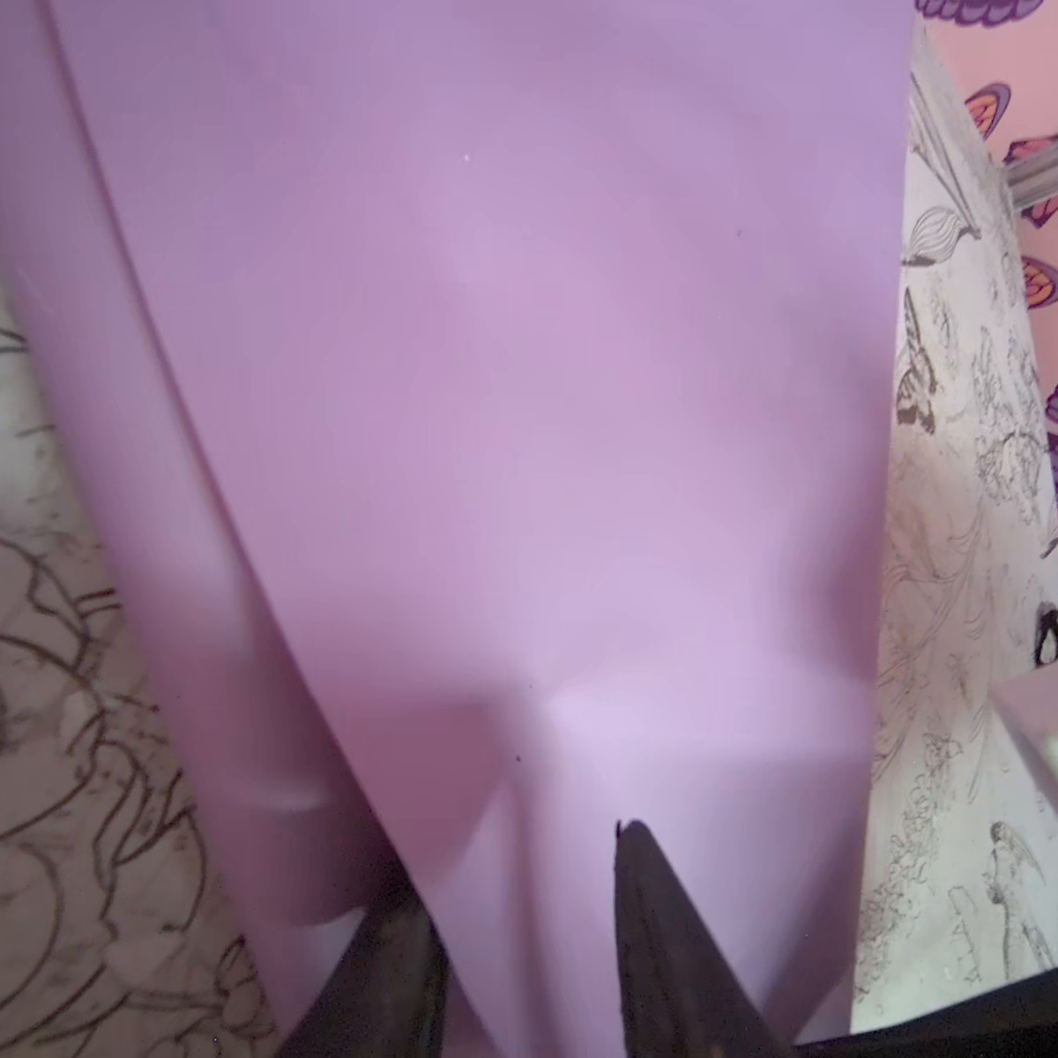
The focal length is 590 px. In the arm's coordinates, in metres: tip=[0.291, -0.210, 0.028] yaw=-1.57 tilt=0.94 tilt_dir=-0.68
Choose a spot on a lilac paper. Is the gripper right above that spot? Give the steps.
Lilac paper: at (498, 365)
Going straight down, the gripper lands at: (478, 841)
Gap right in the image ≈ -0.006 m, after correcting for the viewing angle (in raw pixels, the point is right of the landing spot)
Gap up in the image ≈ 0.077 m
Image right, in the arm's axes = (cos(yaw), sin(yaw)) = (cos(-1.57), sin(-1.57)) = (0.001, -1.000)
Image up, in the arm's axes = (-sin(yaw), cos(yaw)) = (1.000, 0.001)
Move = gap right × image right + gap up × image up = -0.006 × (0.001, -1.000) + 0.077 × (1.000, 0.001) = (0.077, 0.006) m
New position = tip + move = (0.291, -0.210) + (0.077, 0.006) = (0.368, -0.204) m
Length of the move = √(0.077² + 0.006²) = 0.077 m
Lined up (within 0.02 m)? 0.077 ≥ 0.02, so no
